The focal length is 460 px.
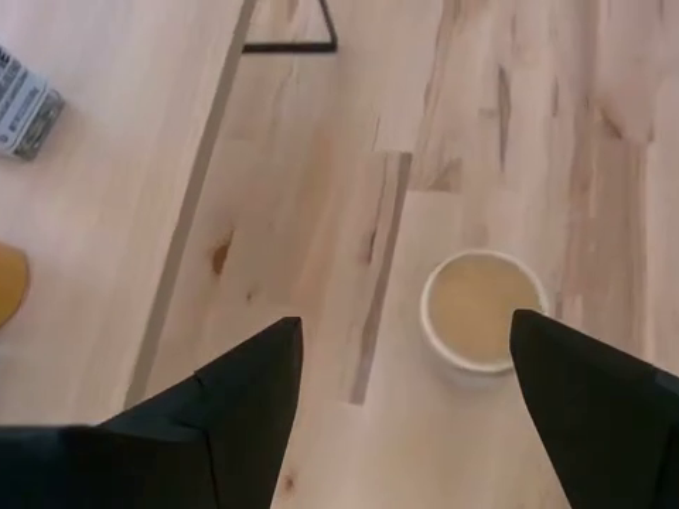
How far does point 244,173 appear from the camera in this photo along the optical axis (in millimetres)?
396

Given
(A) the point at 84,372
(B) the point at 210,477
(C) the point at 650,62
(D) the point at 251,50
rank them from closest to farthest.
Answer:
(B) the point at 210,477
(A) the point at 84,372
(C) the point at 650,62
(D) the point at 251,50

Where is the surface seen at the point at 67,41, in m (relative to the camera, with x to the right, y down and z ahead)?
(-0.157, -0.123, 0.273)

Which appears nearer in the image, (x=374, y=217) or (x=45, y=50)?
(x=45, y=50)

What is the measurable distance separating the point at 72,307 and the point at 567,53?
0.399 meters

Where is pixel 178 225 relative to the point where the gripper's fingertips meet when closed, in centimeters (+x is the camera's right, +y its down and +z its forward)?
(-9.0, -3.4, 10.7)

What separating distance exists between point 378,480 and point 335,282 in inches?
5.44

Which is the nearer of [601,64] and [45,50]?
[45,50]

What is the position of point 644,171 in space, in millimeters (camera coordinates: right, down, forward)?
(225, -61, 324)

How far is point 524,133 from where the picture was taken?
1.163 ft

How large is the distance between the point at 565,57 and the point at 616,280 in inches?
7.68

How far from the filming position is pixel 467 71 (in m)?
0.386

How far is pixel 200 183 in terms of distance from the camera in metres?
0.229

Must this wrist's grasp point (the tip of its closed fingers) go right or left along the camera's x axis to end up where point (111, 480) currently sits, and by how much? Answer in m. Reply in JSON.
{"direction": "left", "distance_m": 0.038}

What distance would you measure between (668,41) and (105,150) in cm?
42.2

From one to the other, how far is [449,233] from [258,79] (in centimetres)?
23.3

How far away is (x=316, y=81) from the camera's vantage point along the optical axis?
415 mm

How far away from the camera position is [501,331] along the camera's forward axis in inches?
8.02

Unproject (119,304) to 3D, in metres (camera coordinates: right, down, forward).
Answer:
(-0.096, 0.022, 0.205)

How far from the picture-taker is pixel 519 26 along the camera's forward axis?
15.42 inches

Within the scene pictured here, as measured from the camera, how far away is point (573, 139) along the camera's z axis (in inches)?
13.57

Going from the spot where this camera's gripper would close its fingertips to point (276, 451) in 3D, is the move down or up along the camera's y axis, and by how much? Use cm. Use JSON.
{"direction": "down", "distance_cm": 2.1}

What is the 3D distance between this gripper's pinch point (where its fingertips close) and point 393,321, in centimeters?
21.9

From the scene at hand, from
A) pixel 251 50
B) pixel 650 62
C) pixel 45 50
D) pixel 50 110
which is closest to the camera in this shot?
pixel 50 110

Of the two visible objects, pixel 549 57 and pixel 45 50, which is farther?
pixel 549 57

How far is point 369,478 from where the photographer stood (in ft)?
0.961

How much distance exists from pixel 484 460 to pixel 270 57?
384mm
